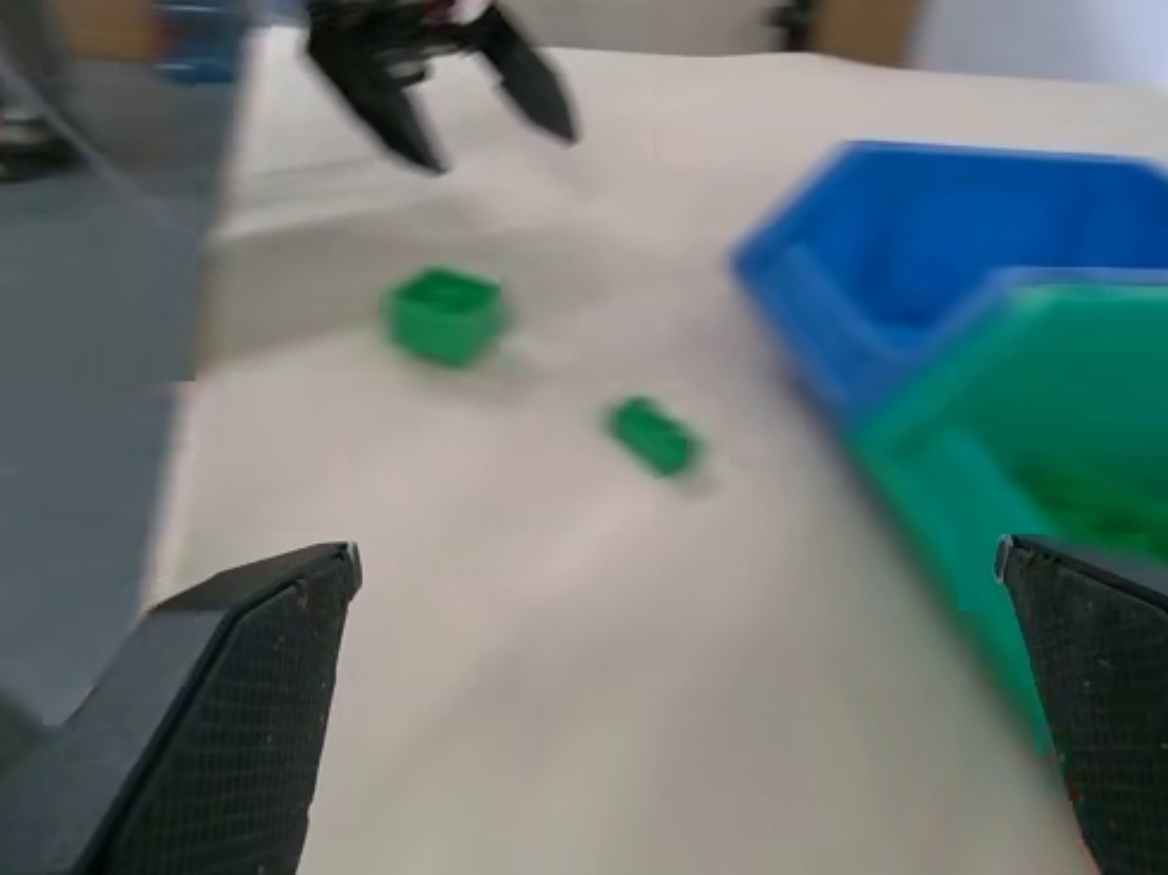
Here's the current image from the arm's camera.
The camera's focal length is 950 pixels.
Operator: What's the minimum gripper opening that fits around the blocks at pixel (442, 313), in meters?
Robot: 0.04 m
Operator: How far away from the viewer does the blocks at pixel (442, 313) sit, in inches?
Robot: 13 in
